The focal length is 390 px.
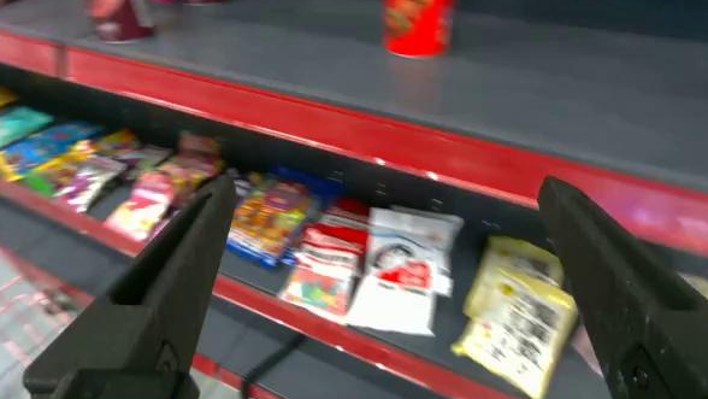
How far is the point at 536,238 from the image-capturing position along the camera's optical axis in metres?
0.757

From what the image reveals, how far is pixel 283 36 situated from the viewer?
1.637 ft

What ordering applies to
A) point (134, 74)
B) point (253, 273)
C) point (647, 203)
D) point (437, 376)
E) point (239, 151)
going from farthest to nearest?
1. point (239, 151)
2. point (253, 273)
3. point (437, 376)
4. point (134, 74)
5. point (647, 203)

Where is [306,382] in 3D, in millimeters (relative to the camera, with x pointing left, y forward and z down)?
(119, 1003, 468)

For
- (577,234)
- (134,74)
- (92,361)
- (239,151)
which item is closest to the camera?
(92,361)

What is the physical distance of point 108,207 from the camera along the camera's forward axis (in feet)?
2.932

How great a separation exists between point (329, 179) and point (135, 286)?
80.6 centimetres

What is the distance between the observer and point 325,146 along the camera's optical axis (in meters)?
0.373

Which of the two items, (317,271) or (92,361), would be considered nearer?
(92,361)

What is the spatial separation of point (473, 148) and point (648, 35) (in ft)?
1.130

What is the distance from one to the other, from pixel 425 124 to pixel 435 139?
1.5cm

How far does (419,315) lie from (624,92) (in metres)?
0.431

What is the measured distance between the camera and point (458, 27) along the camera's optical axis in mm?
510

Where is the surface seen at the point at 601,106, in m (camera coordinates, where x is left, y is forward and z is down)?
(-0.223, 0.355, -0.083)

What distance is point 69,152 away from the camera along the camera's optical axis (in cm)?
101.4

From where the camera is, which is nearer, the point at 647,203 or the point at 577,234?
the point at 577,234

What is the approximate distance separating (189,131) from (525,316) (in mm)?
860

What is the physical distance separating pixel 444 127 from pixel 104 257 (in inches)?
53.17

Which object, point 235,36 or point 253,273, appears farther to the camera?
point 253,273

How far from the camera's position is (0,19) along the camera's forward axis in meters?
0.566

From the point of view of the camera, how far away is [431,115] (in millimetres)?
340

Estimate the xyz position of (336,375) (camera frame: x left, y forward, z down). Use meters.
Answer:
(0.043, 1.013, 0.455)

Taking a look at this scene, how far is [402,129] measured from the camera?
1.113 ft
